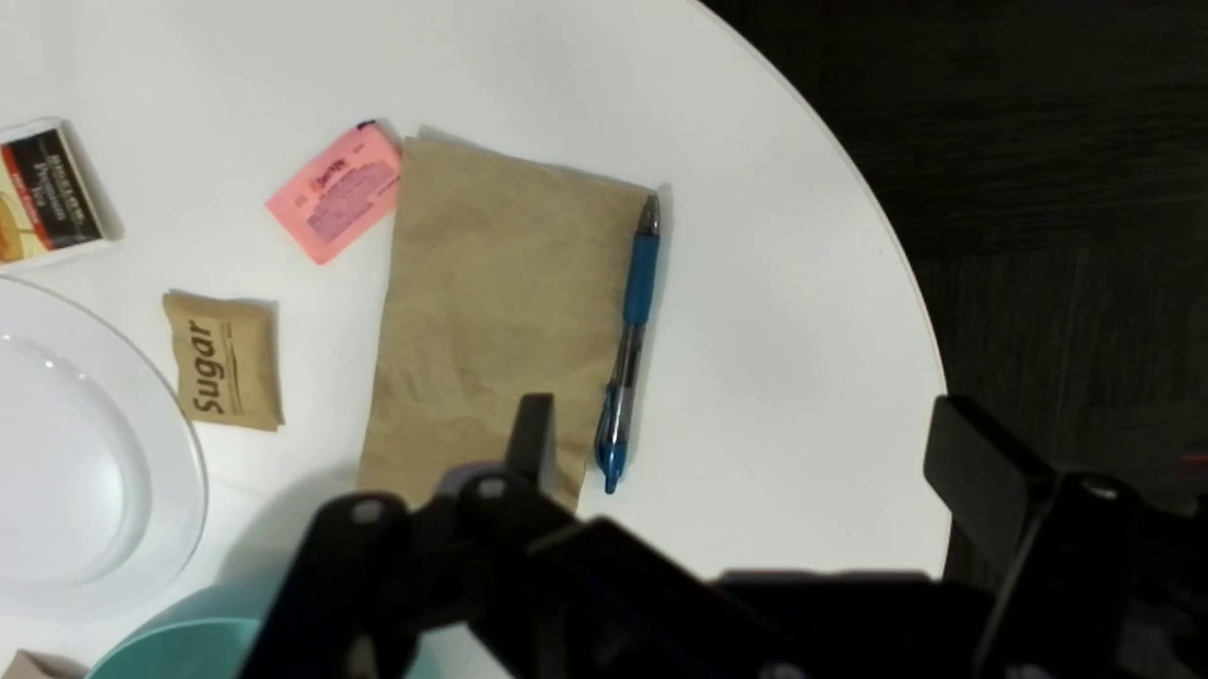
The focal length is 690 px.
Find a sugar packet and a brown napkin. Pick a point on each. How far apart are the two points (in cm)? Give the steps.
Sugar packet: pixel (227, 363), depth ~ 30.6 cm
Brown napkin: pixel (499, 284), depth ~ 29.4 cm
Difference across the image ~ 12.7 cm
Depth difference = 30.6 - 29.4 = 1.2 cm
Straight-line distance = sqrt(difference across the image**2 + depth difference**2) = sqrt(12.7**2 + 1.2**2) = 12.8 cm
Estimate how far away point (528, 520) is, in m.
0.106
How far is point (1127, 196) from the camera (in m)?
1.012
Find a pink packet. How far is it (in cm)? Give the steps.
Position in the image: (341, 193)
Opposite edges: (292, 236), (399, 144)
Span in pixels = sqrt((399 - 292)**2 + (236 - 144)**2) = 141 px
True span ~ 6.1 cm
Distance = focal length * true span / span in pixels = 690 * 6.1 / 141 = 29.9 cm
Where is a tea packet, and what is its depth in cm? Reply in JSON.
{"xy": [48, 193], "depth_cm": 28.6}
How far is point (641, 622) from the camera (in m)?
0.080
